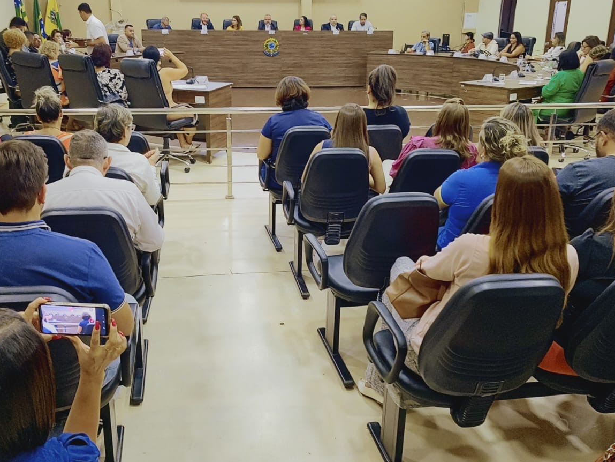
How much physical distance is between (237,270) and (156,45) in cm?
765

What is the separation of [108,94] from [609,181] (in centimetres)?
465

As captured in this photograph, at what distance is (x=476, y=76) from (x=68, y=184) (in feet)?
27.1

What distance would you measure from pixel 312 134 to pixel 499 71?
6.14m

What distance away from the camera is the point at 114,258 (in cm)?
197

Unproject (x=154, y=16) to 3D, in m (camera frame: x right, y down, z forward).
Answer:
(-3.62, -5.09, 12.48)

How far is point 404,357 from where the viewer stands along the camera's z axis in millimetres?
1701

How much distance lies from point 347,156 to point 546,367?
1327 mm

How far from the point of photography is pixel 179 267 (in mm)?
3437

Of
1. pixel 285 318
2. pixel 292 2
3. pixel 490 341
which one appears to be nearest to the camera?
pixel 490 341

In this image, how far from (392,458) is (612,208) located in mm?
1103

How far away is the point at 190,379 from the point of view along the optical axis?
239 cm

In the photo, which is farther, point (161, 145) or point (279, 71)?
point (279, 71)

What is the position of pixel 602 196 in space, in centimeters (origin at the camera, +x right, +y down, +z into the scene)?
(115, -14, 221)

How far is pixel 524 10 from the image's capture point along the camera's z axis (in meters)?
12.3

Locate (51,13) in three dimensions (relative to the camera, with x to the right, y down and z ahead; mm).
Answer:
(-5812, -4930, 11795)

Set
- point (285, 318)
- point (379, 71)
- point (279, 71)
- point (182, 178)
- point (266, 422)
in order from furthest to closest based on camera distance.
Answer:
point (279, 71) → point (182, 178) → point (379, 71) → point (285, 318) → point (266, 422)

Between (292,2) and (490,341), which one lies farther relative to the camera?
(292,2)

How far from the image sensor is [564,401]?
7.77 feet

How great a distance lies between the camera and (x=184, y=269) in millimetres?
3409

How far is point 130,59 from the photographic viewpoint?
5.09 metres

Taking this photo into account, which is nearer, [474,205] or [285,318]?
[474,205]

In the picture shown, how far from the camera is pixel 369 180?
2882 millimetres
